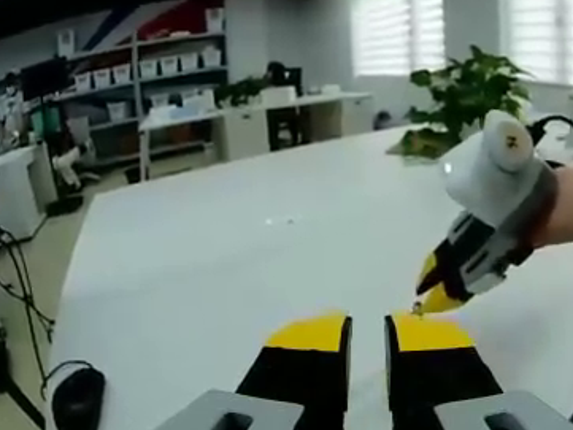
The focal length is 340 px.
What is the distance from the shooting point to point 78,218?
10.279 ft

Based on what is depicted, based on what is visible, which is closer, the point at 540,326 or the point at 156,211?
the point at 540,326

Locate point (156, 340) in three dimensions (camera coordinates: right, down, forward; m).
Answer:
(-0.184, 0.172, 0.413)

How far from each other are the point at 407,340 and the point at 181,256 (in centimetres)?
58.2

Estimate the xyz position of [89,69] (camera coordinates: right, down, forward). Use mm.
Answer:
(-3444, -2180, 4529)

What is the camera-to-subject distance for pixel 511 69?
0.81 meters

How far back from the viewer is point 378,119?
3855 mm

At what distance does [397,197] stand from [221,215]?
0.41 meters

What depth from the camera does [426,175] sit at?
2.771ft

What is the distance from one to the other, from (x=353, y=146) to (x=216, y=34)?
4.88 meters

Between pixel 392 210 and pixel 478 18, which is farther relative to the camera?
pixel 478 18

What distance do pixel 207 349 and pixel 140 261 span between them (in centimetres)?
29.7

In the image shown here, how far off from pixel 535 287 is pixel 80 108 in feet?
19.60

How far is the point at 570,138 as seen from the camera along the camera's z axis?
2.932 feet

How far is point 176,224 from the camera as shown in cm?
75.2

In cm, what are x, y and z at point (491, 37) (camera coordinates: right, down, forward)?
(170.3, -151.0, 217.5)

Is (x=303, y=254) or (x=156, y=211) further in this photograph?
(x=156, y=211)

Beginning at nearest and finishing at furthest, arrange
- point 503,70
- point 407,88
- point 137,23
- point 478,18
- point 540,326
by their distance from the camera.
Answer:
point 540,326
point 503,70
point 478,18
point 407,88
point 137,23

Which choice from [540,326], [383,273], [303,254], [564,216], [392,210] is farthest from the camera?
[392,210]

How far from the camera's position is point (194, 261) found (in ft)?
1.97

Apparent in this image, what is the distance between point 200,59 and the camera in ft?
16.61

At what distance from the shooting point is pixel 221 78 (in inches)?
206.83

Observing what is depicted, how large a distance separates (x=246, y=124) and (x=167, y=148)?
2.12 meters
